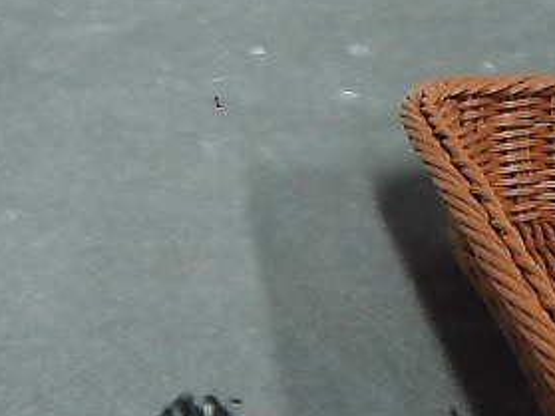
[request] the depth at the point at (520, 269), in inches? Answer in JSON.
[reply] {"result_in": 10.5}
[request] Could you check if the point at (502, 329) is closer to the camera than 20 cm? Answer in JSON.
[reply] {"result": false}
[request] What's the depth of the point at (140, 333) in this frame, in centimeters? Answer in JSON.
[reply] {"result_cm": 32.8}
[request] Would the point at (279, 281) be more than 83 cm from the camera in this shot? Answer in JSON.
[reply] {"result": false}
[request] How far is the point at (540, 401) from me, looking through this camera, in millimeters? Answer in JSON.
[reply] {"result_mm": 288}
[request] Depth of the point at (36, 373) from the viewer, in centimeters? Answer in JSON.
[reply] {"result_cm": 30.5}
